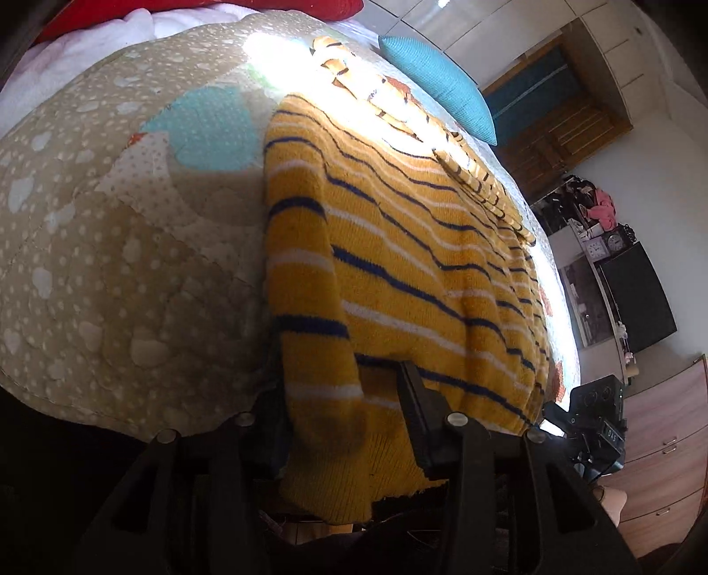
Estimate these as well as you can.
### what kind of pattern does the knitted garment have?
horizontal stripes

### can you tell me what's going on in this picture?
a gripper is at the edge of a bed where a mustard striped sweater lies on a patchwork quilt, with cushions, a dark screen and wooden drawers in the room behind.

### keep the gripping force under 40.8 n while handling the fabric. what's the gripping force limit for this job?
40.8 n

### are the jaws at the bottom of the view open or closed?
open

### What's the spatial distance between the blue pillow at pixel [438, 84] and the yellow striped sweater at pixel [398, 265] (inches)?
27 inches

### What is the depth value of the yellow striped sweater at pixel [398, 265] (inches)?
5 inches

